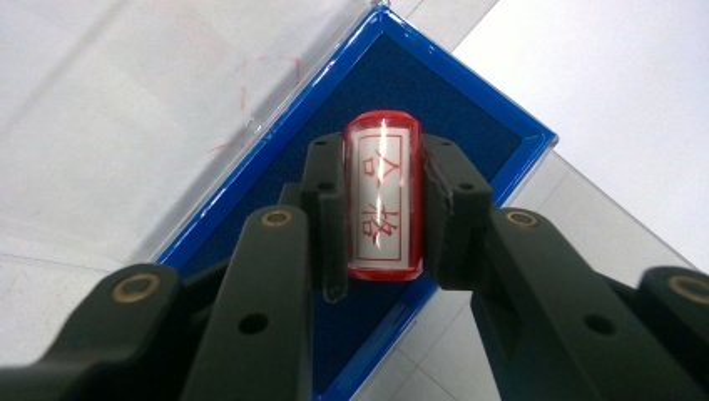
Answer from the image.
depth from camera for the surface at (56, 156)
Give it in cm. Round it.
15

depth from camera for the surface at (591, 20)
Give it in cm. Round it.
15

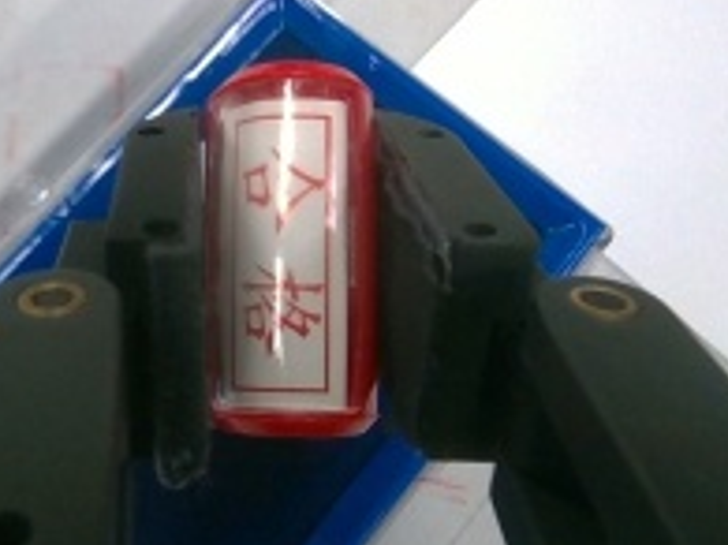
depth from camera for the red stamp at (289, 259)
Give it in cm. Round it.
10

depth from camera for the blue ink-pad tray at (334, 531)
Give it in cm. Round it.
14

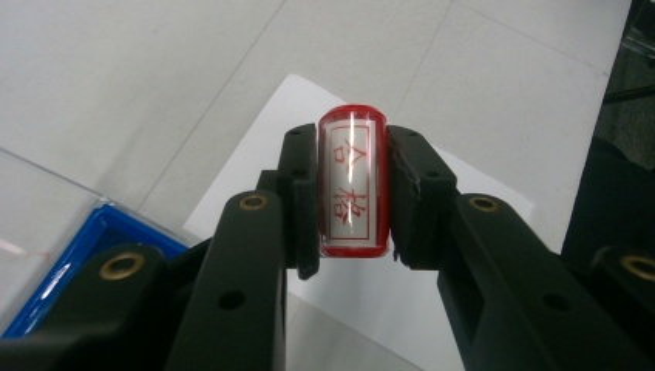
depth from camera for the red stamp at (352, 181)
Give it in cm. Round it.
10

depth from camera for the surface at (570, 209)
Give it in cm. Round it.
18

